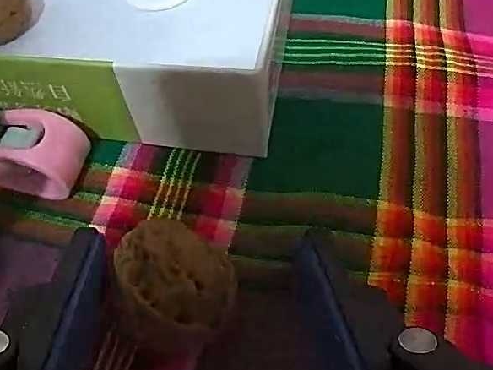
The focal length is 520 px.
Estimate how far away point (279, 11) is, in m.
0.152
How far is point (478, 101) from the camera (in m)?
0.148
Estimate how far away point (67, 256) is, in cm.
10.4
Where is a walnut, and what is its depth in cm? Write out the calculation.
Position in the image: (174, 289)
Edges: (116, 290), (237, 280)
Size in pixels = √((237 − 116)² + (290 − 280)²) = 121 px
Physical size ≈ 2.6 cm
Distance = focal length × physical size / size in pixels = 520 × 2.6 / 121 = 11.2 cm
